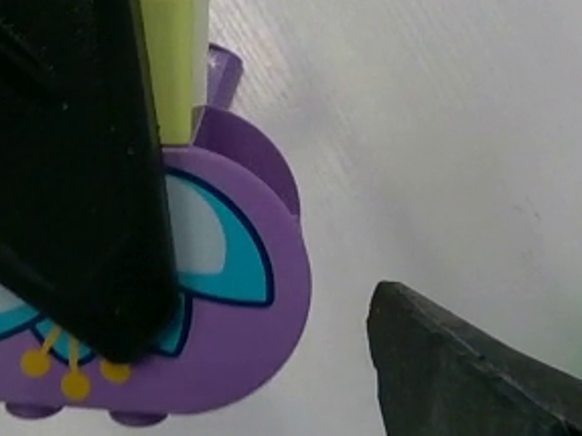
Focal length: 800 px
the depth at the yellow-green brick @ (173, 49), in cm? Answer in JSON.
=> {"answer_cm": 9.7}
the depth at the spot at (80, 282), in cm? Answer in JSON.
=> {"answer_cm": 9.5}
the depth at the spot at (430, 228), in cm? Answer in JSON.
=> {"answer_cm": 40.4}
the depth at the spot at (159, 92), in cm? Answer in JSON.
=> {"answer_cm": 9.8}
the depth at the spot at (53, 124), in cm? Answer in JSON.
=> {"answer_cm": 8.8}
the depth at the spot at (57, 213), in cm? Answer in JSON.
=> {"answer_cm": 9.2}
